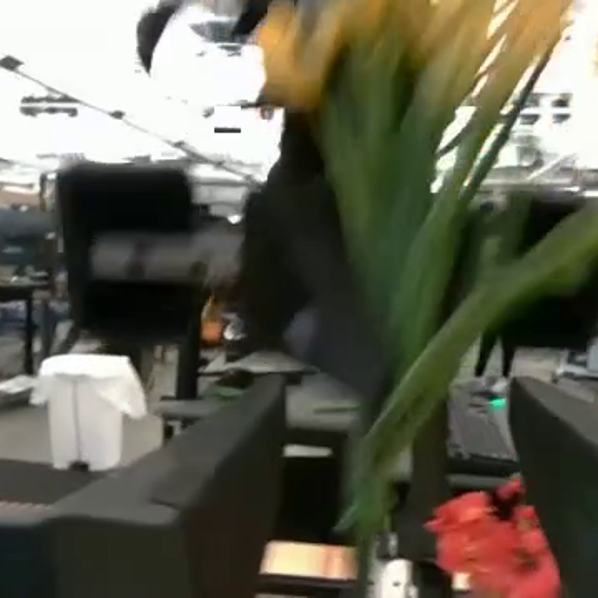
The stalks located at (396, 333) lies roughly 2 centimetres from the fingertips.
